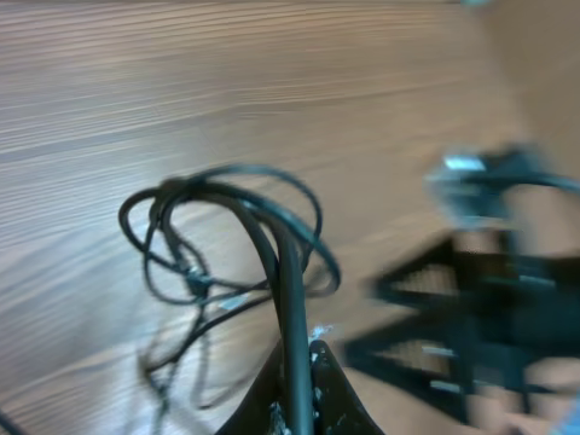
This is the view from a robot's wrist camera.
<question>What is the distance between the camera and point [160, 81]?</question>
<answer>The depth is 47.7 cm.</answer>
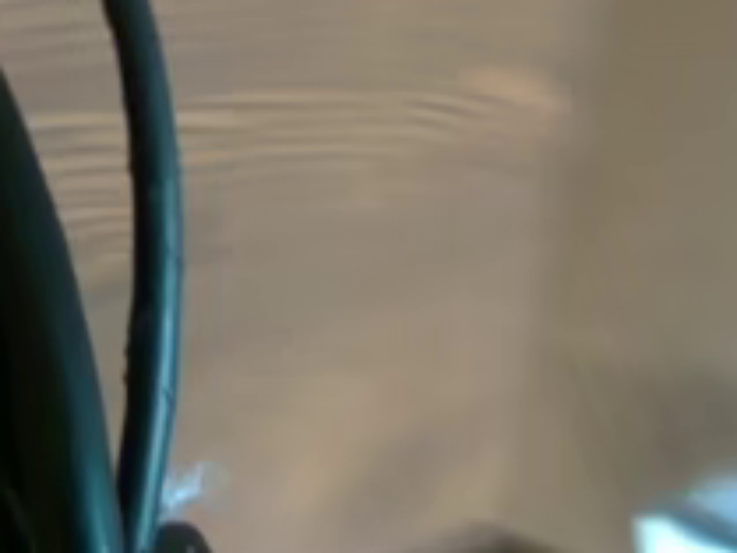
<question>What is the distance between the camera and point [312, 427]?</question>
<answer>The depth is 66.9 cm.</answer>
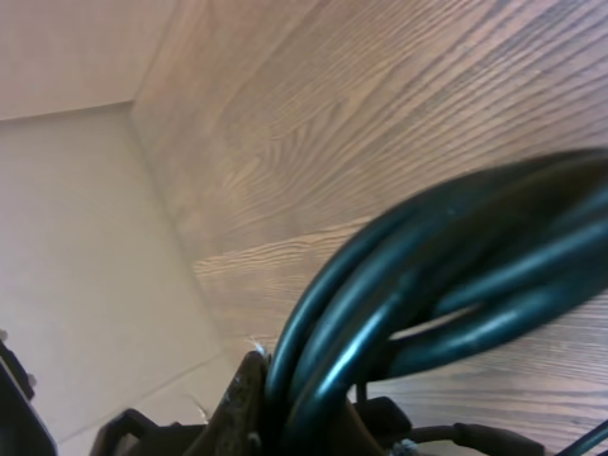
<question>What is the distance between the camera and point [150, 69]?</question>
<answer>The depth is 75.5 cm.</answer>
